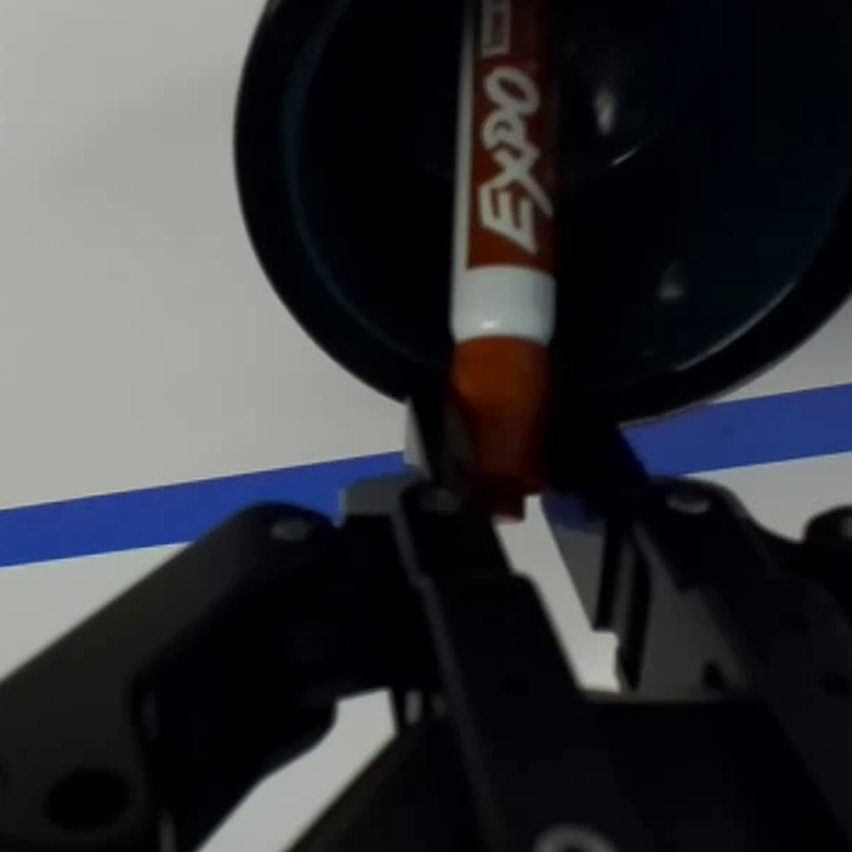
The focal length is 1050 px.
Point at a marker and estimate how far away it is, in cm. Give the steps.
Position in the image: (506, 66)
Edges: (457, 208), (555, 211)
Span in the image = sqrt((555 - 457)^2 + (211 - 208)^2) = 98 px
True span: about 1.5 cm
Distance = focal length * true span / span in the image = 1050 * 1.5 / 98 = 16.1 cm
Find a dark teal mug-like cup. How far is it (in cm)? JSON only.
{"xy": [772, 148], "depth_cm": 17.1}
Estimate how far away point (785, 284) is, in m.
0.164
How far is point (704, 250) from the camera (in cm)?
18.1
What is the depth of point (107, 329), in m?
0.295
